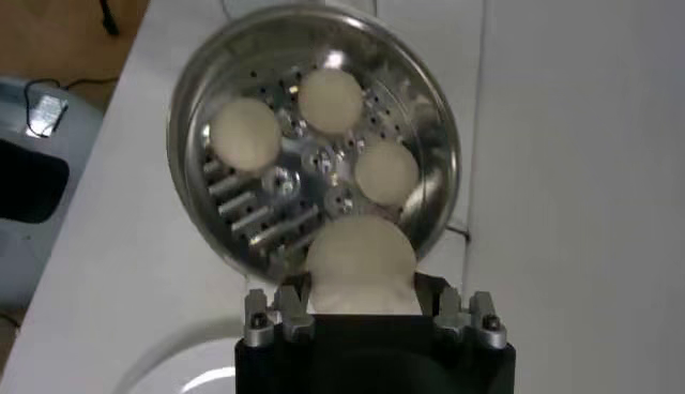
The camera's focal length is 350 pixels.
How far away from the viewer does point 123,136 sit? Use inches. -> Somewhere near 19.5 in.
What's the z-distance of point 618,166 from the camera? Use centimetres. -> Approximately 39.2 cm.
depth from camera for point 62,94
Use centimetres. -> 95.5 cm or so.
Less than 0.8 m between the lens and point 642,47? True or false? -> True
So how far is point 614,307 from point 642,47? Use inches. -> Approximately 11.5 in.
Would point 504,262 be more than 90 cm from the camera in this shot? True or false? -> False
